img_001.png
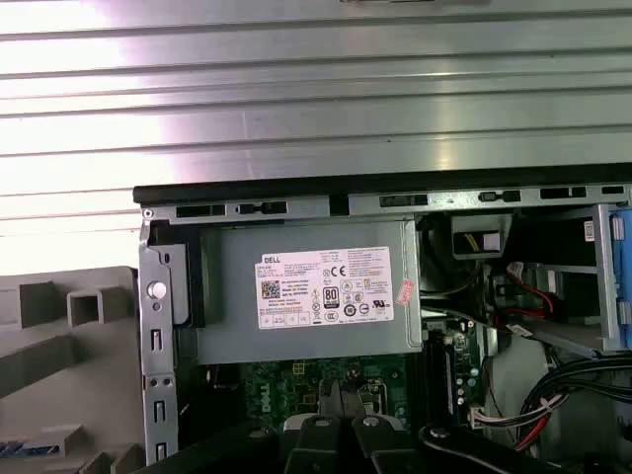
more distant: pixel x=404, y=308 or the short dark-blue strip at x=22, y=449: short dark-blue strip at x=22, y=449
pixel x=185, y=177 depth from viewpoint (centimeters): 37.9
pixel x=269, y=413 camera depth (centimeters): 36.1
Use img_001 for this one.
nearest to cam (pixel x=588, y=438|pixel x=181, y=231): pixel x=181, y=231
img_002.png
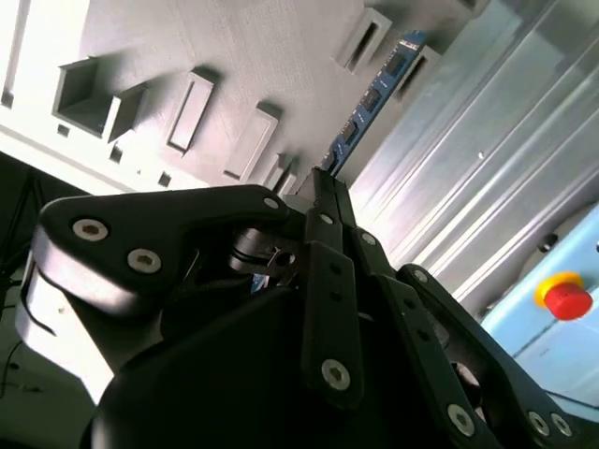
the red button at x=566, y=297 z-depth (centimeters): 26.8
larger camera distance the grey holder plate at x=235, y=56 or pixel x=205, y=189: grey holder plate at x=235, y=56
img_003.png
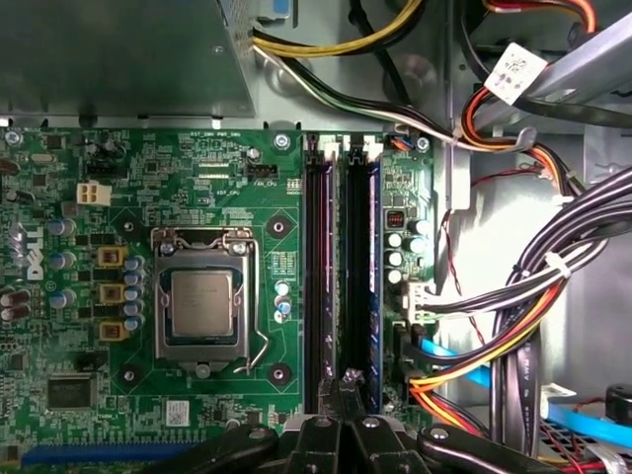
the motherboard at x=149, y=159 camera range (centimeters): 19.7
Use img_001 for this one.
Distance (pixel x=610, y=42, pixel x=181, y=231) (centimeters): 45.7
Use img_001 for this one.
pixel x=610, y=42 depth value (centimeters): 39.3
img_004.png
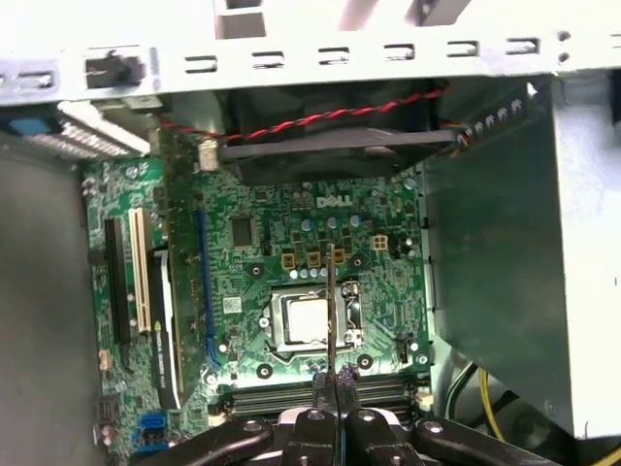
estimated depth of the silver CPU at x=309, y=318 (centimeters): 28.1
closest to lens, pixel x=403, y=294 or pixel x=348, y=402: pixel x=348, y=402
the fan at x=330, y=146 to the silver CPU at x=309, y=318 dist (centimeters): 16.8
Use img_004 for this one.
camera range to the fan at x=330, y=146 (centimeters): 14.1
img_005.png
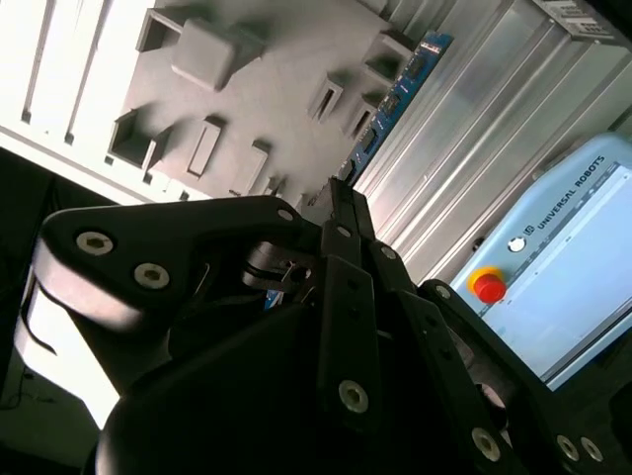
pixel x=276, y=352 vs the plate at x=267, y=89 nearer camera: pixel x=276, y=352
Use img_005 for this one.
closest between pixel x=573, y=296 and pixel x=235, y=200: pixel x=235, y=200
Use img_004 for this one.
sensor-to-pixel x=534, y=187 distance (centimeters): 16.3
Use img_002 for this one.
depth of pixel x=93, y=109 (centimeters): 24.2
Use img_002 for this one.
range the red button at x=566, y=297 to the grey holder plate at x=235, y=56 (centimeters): 28.9
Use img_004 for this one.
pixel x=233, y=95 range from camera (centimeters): 14.1
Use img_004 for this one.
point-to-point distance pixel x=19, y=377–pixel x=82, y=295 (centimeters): 7.3
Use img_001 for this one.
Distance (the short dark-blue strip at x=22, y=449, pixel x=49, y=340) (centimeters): 9.9
